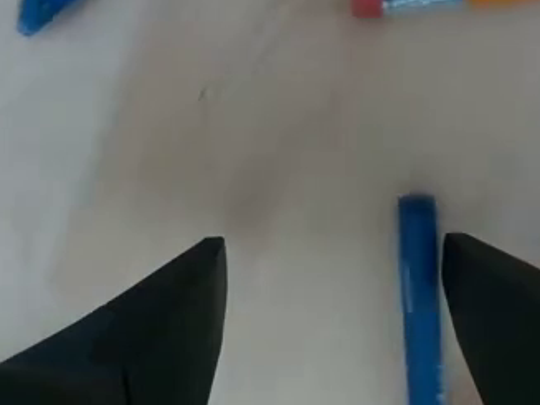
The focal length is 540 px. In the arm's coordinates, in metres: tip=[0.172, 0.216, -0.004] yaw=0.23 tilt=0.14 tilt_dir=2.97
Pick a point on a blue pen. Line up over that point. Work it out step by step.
Blue pen: pixel (416, 309)
Going straight down, the gripper lands at: (333, 249)
Offset right in the picture ≈ 0.018 m
Offset up in the picture ≈ -0.014 m
Picture right, in the arm's axes = (cos(yaw), sin(yaw)) = (cos(0.23), sin(0.23)) = (0.974, 0.228)
Picture up, in the arm's axes = (-sin(yaw), cos(yaw)) = (-0.228, 0.974)
Move = offset right × picture right + offset up × picture up = 0.018 × (0.974, 0.228) + (-0.014) × (-0.228, 0.974) = (0.021, -0.010) m
Target = tip + move = (0.172, 0.216) + (0.021, -0.010) = (0.193, 0.206) m
Distance to move = √(0.021² + (-0.010)²) = 0.023 m
Lined up before the move (within 0.02 m)? 0.023 ≥ 0.02, so no
